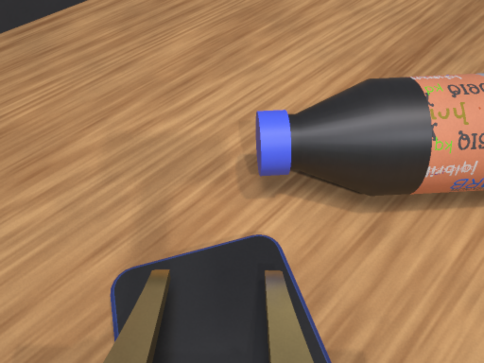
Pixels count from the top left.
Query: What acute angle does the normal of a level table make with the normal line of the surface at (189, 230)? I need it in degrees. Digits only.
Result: 0
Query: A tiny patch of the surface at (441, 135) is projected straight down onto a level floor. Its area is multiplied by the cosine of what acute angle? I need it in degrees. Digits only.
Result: 48
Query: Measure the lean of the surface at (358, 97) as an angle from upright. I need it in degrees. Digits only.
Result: 67
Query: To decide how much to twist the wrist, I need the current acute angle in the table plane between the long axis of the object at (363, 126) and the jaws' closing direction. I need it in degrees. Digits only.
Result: 4
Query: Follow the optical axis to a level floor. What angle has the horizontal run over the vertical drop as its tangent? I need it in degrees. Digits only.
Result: 42
